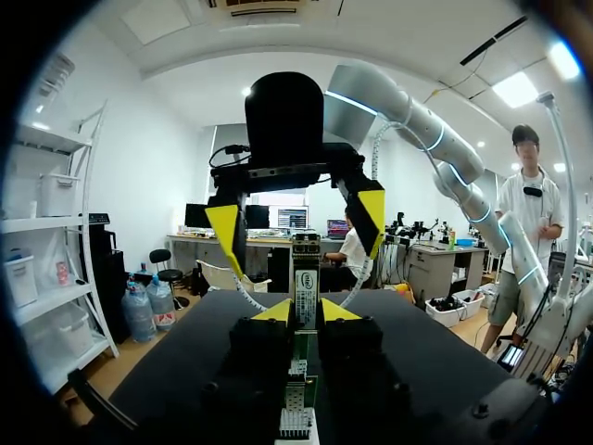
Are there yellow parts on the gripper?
Yes, the gripper has yellow parts.

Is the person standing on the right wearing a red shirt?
No, the person standing on the right is wearing a white shirt.

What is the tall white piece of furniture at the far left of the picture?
A shelving unit

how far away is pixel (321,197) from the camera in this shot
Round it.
About 10 ft.

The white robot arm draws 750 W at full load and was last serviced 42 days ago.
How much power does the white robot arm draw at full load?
The white robot arm draws 750 W at full load.

